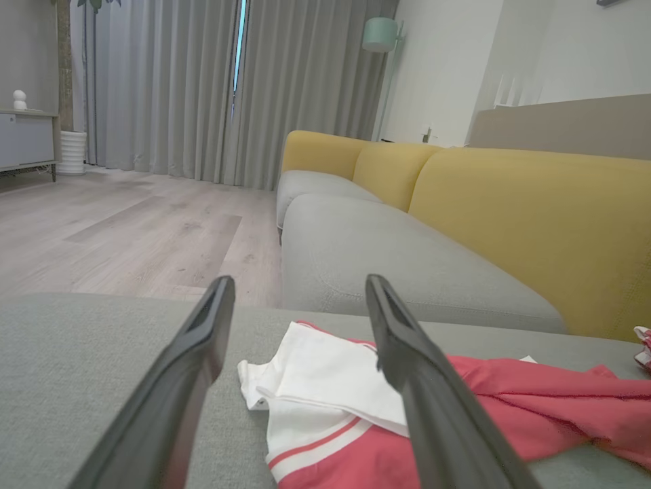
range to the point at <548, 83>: 1.73 m
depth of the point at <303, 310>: 0.68 m
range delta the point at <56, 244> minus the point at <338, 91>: -2.16 m
